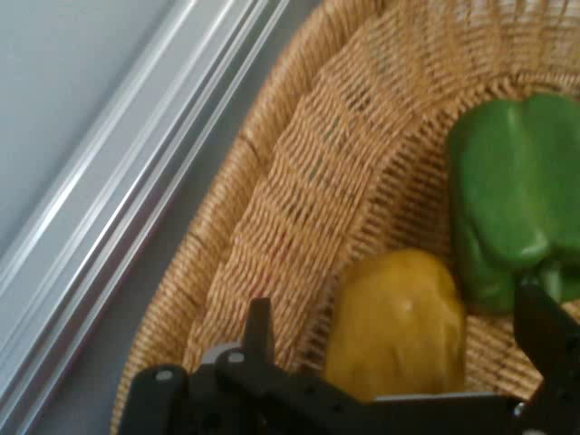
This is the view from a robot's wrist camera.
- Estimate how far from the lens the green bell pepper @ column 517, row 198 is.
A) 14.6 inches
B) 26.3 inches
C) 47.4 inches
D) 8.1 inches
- D) 8.1 inches
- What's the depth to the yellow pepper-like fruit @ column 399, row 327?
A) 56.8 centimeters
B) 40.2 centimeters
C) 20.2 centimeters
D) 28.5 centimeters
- C) 20.2 centimeters
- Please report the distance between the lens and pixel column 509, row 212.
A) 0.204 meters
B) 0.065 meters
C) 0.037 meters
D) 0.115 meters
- A) 0.204 meters
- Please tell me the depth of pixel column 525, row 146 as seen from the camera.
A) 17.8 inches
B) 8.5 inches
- B) 8.5 inches
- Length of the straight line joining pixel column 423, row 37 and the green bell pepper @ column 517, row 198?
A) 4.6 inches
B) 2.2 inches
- A) 4.6 inches
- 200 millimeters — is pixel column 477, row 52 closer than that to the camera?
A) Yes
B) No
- B) No
